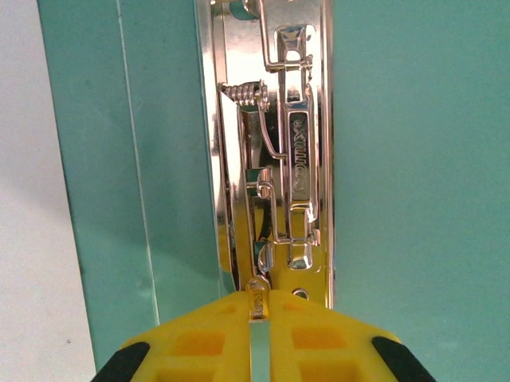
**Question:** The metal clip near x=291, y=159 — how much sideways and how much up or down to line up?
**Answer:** Right: 0.8 cm, then up: 4.2 cm

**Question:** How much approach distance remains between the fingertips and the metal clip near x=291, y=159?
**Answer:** 1.2 cm

